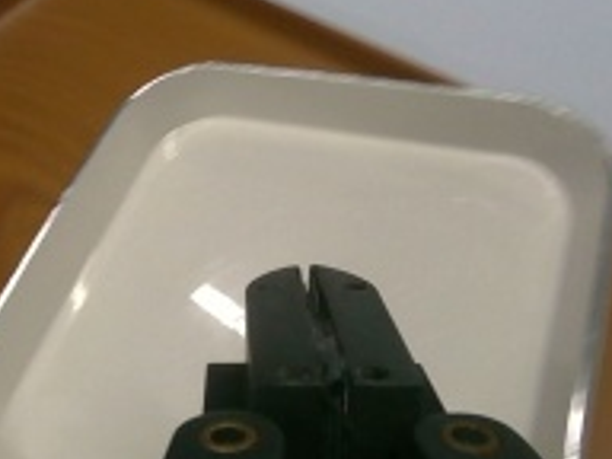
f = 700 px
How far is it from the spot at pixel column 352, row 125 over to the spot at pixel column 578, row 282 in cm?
about 8.7 cm

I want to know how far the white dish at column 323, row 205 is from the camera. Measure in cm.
about 21.6 cm

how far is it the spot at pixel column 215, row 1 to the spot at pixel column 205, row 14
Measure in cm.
about 0.6 cm

